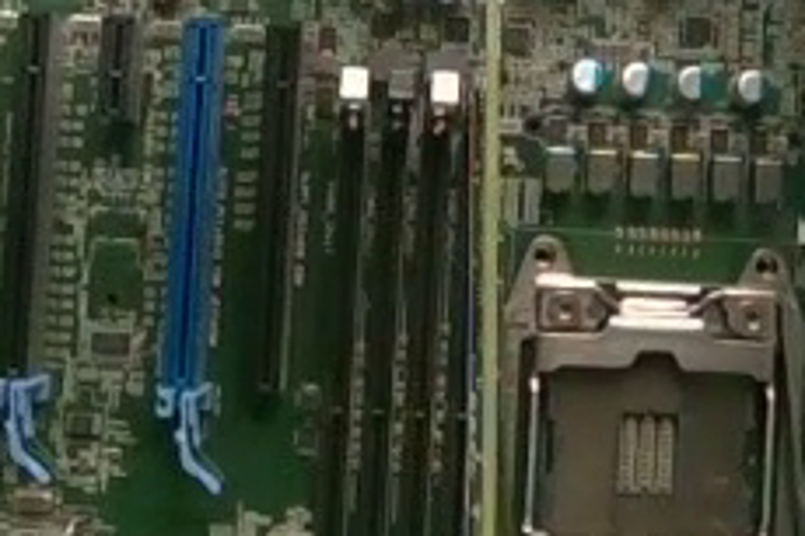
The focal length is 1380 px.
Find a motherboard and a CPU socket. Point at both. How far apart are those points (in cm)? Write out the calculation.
Motherboard: pixel (145, 162), depth ~ 34.5 cm
CPU socket: pixel (666, 506), depth ~ 33.9 cm
Difference in the image plane ~ 15.4 cm
Depth difference = 34.5 - 33.9 = 0.6 cm
Distance = sqrt(difference in the image plane**2 + depth difference**2) = sqrt(15.4**2 + 0.6**2) = 15.4 cm
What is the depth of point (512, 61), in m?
0.347
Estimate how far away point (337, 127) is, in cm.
34.4
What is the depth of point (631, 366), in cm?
33.9
